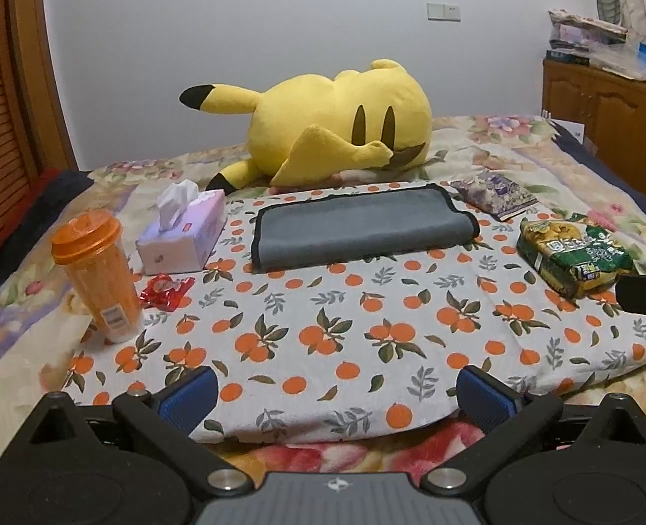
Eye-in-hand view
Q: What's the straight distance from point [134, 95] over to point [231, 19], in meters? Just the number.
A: 0.598
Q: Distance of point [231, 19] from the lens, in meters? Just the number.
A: 1.409
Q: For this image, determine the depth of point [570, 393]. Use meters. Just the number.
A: 0.277
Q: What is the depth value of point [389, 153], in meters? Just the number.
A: 0.690
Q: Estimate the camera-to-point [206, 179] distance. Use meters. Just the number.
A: 0.855
